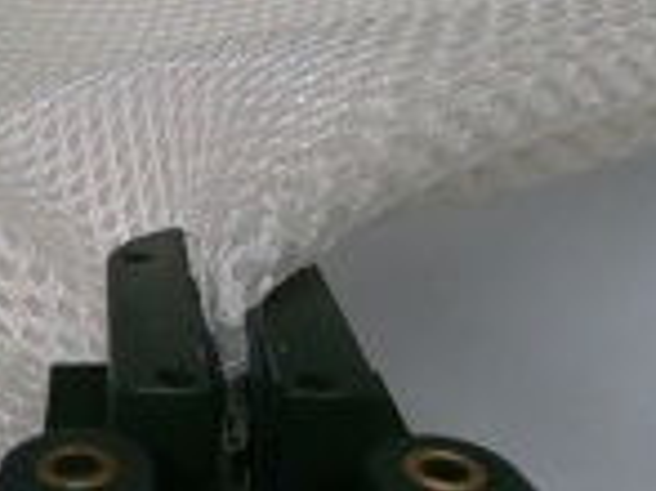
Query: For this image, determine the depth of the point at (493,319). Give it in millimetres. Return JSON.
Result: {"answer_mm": 183}
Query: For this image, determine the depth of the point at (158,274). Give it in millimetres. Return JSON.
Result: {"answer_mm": 96}
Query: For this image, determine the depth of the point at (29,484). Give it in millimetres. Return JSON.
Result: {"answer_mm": 65}
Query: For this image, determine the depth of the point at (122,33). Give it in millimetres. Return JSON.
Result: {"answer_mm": 209}
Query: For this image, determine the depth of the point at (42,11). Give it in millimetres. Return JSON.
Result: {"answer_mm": 212}
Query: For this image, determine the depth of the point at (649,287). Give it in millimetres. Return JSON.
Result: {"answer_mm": 189}
